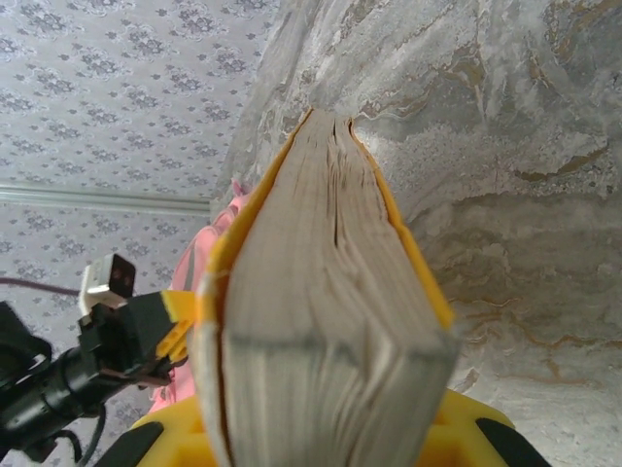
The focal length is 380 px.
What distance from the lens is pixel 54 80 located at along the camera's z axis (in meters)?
0.61

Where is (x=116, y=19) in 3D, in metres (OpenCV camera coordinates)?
(-0.279, -0.304, 0.533)

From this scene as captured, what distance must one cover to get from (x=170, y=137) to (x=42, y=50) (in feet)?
0.81

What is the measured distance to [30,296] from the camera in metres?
0.74

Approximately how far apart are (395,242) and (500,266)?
136 millimetres

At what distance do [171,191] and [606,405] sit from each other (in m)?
0.92

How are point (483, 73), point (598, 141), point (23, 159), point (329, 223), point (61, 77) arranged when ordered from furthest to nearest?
point (23, 159) > point (61, 77) > point (483, 73) > point (598, 141) > point (329, 223)

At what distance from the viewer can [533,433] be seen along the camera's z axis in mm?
167

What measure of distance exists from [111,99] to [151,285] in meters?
0.40

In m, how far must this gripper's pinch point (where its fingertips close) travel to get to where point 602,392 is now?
0.12

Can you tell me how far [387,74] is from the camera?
11.05 inches

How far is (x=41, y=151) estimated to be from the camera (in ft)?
2.42

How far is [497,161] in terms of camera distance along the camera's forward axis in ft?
0.63

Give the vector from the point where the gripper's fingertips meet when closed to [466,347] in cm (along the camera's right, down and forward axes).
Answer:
(8.2, 2.6, 11.0)

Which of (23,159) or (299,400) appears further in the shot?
(23,159)

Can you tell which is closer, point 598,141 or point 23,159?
point 598,141

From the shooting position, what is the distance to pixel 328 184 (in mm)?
87

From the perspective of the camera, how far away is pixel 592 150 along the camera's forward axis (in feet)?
0.49

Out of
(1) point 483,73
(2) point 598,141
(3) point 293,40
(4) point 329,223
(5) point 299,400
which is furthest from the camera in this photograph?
(3) point 293,40

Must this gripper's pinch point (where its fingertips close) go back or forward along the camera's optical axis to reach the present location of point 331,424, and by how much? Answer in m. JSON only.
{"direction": "back", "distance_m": 0.038}

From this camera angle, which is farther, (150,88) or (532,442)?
(150,88)

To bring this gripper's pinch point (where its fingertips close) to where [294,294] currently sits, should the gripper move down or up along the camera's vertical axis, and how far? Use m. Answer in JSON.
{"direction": "up", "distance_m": 0.025}

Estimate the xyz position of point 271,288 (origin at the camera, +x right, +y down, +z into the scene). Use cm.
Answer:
(-0.7, 0.9, 6.3)

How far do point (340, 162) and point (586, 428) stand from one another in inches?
5.83

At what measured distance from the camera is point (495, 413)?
6.3 centimetres

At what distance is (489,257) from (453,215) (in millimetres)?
34

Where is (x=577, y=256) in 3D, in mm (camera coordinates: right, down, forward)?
(108, 9, 154)
